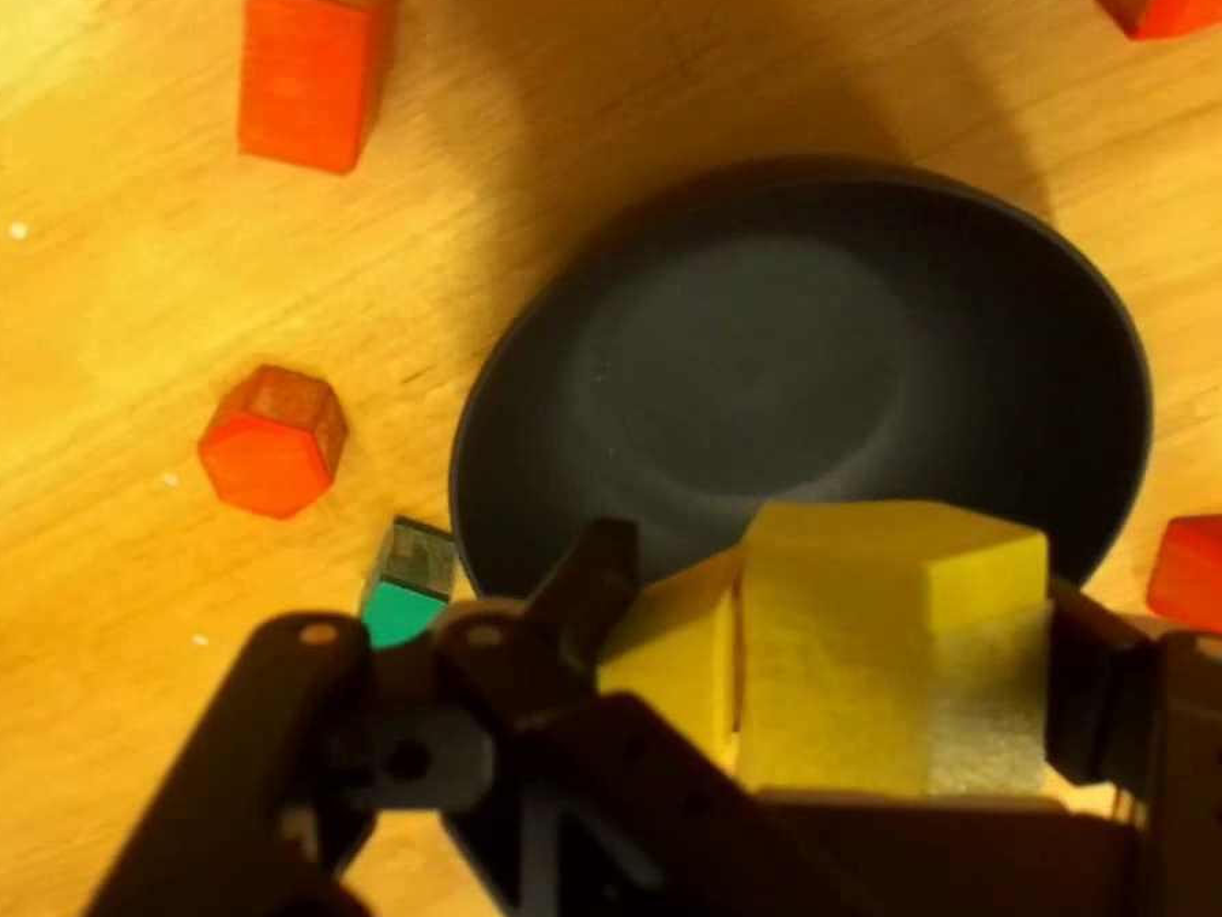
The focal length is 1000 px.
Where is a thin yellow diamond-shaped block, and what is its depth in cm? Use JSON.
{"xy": [887, 681], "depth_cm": 13.1}
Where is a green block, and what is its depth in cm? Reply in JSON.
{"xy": [409, 586], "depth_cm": 30.4}
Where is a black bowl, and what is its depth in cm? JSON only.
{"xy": [826, 334], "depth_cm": 28.1}
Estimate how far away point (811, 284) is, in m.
0.274
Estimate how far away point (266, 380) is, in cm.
28.6
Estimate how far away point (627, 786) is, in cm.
8.4
